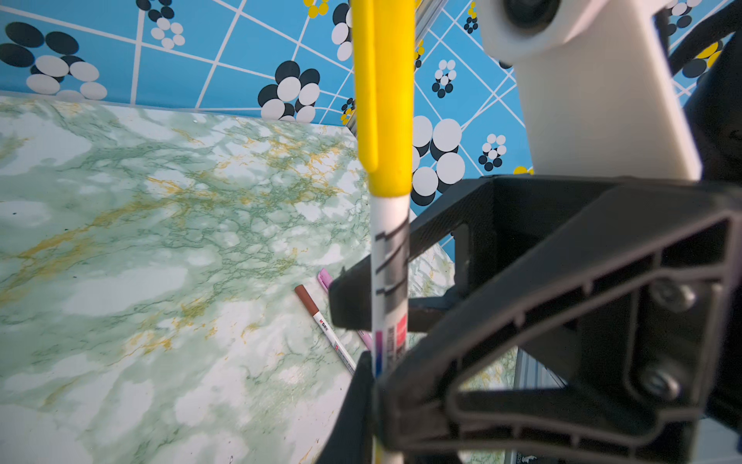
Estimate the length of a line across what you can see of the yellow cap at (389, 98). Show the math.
Actual size ≈ 1.2 cm
Edge pixels: (356, 98), (412, 98)
Apparent size = 412 − 356 = 56 px
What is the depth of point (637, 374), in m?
0.06
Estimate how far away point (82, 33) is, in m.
0.31
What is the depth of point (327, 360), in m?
0.32
